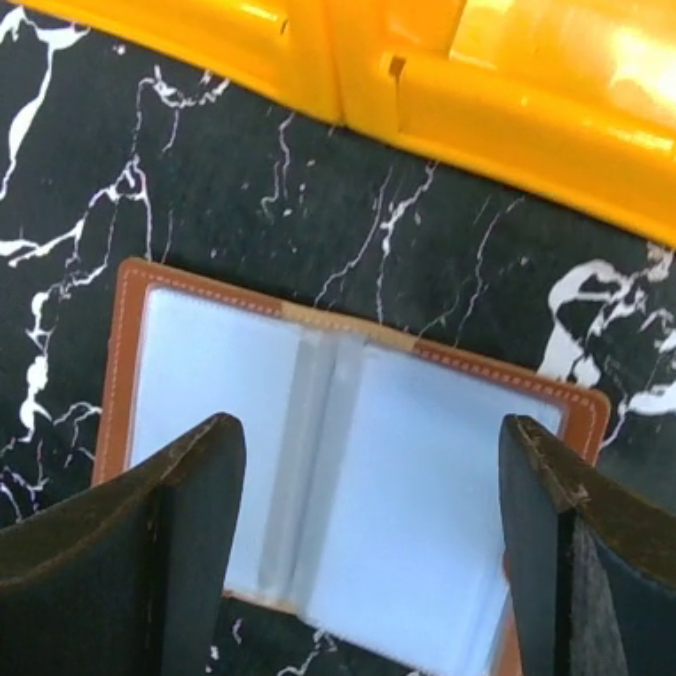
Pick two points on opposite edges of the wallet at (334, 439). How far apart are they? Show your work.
True span ≈ 9.8 cm
Endpoints: (282, 609), (370, 323)
Span in pixels = √((370 − 282)² + (609 − 323)²) = 299 px
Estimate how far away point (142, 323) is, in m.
0.244
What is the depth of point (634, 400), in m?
0.215
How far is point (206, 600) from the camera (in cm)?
12.1
